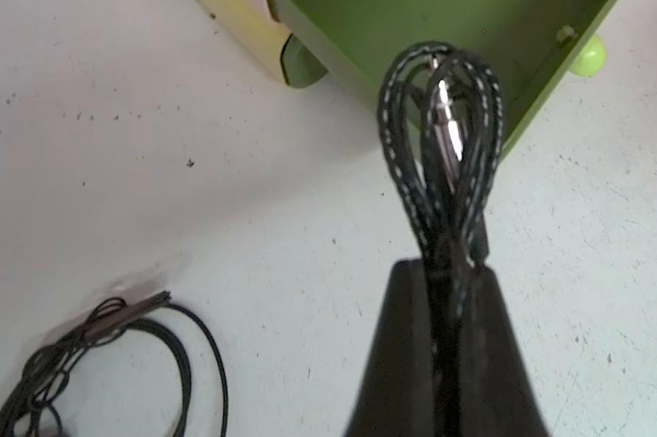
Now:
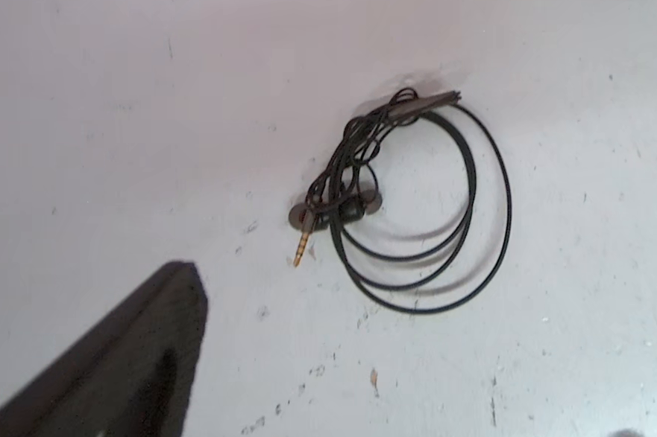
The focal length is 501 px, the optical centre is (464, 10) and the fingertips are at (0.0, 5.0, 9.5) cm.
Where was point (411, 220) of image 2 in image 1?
out of view
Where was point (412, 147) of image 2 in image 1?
[116, 366]
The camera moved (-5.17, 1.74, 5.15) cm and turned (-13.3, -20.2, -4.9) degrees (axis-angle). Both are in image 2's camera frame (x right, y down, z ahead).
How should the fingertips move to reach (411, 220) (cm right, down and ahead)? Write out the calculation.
In image 1: out of view, so can't triangulate
Depth ≈ 25.4 cm
Right of the camera ≈ -2.7 cm
Down from the camera ≈ 10.0 cm
From the fingertips = (right, down, depth) - fingertips = (-2.7, 10.0, 25.4) - (0.0, 5.0, 9.5) = (-2.7, 5.0, 15.9) cm
Between the fingers? no
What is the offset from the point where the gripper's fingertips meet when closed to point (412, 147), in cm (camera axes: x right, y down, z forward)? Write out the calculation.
In image 1: (116, 366)
Lens distortion: small
Without the rotation = (116, 366) rotated by (13.3, 20.2, 4.9) degrees = (339, 160)
Parallax in x = 339 - 412 = -73 px
Pixels from centre = 339 - 464 = -125 px
Depth = (focal length × move right - pixels from centre × move ahead) / parallax = (501 × (-5.17) - (-125) × 5.15) / (-73) = (-2590.17 - (-643.75)) / (-73) = -1946.42 / (-73) = 26.7 cm
Right of the camera ≈ -2.8 cm
Down from the camera ≈ 6.9 cm
From the fingertips = (right, down, depth) - fingertips = (-2.8, 6.9, 26.7) - (0.0, 5.0, 9.5) = (-2.8, 1.9, 17.2) cm
Between the fingers? no
